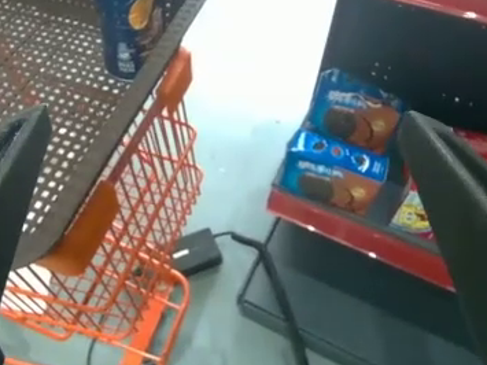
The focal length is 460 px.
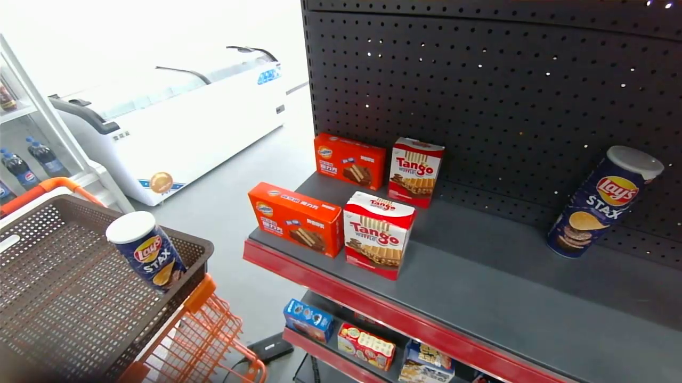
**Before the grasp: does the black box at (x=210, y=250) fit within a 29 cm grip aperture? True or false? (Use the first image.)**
True

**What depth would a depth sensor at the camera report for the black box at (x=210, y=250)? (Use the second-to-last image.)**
Roughly 113.8 cm

